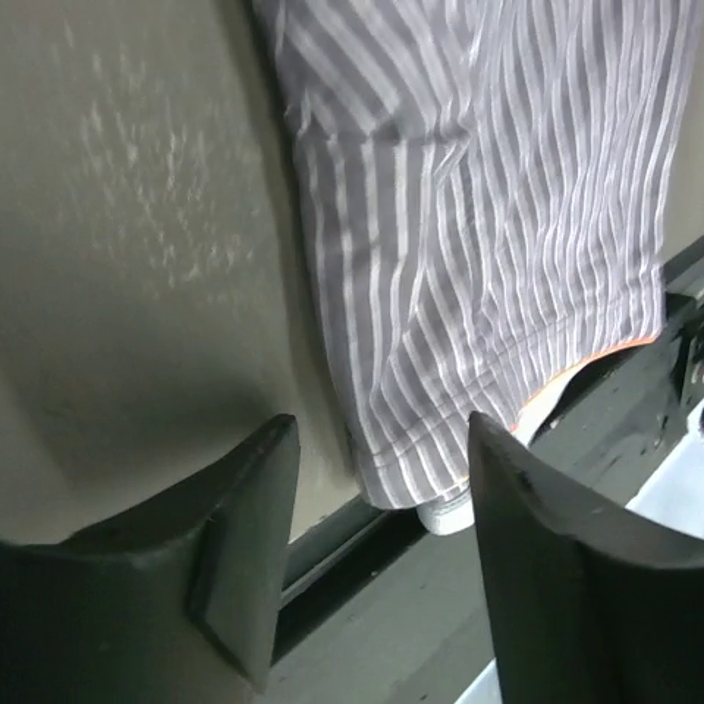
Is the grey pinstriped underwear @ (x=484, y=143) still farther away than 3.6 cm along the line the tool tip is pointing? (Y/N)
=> Y
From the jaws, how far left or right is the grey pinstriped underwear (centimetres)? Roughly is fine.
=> 3 cm right.
